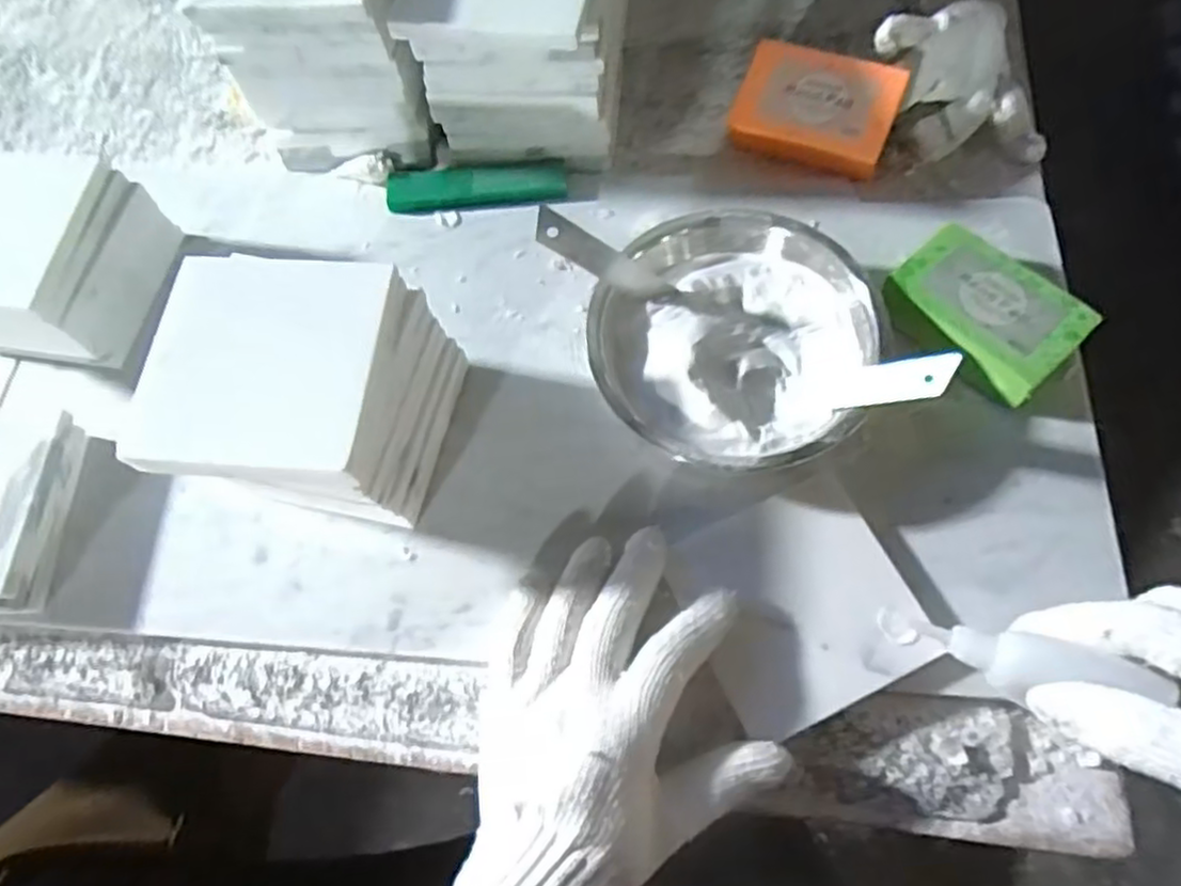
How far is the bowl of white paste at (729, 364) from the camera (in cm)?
40.1
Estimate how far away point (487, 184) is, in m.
0.471
